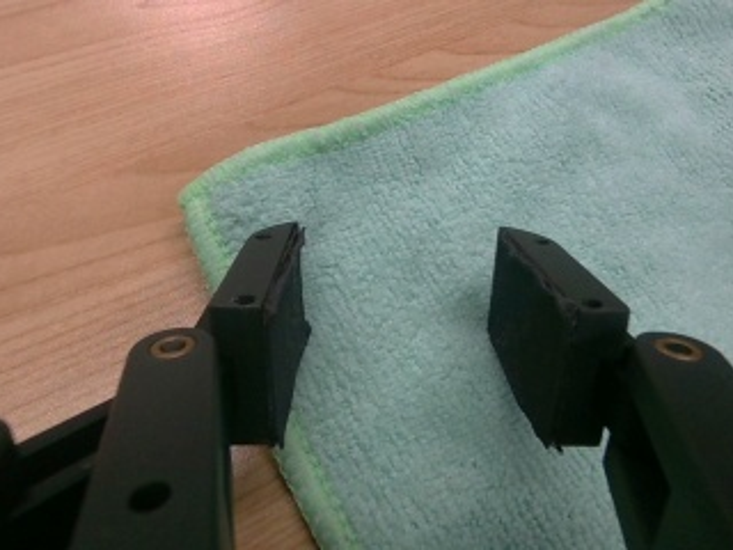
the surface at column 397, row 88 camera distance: 142 mm
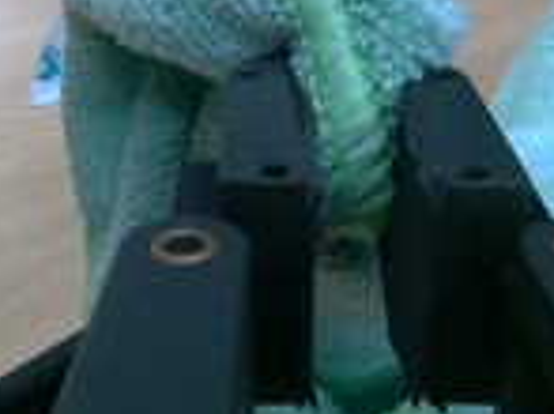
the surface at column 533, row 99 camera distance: 180 mm
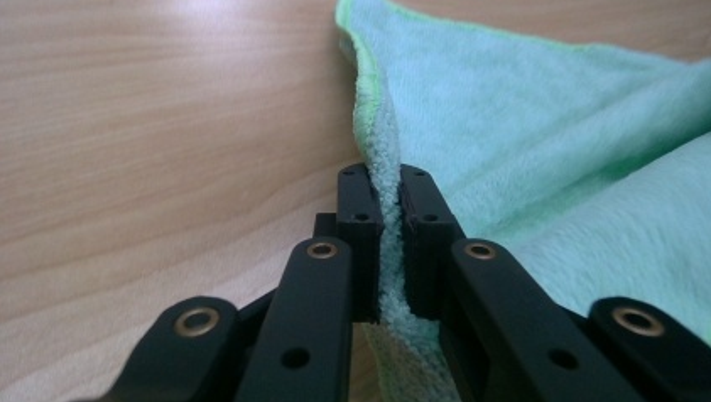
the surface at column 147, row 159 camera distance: 136 mm
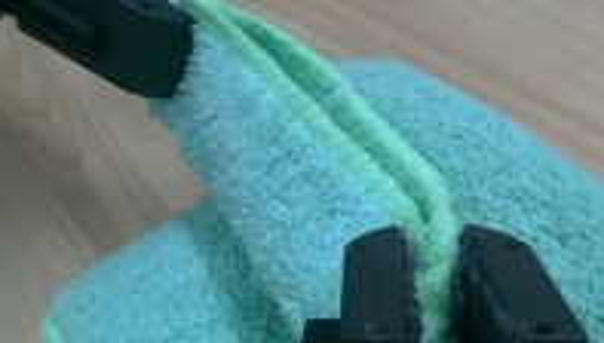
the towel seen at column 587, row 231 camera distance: 134 mm
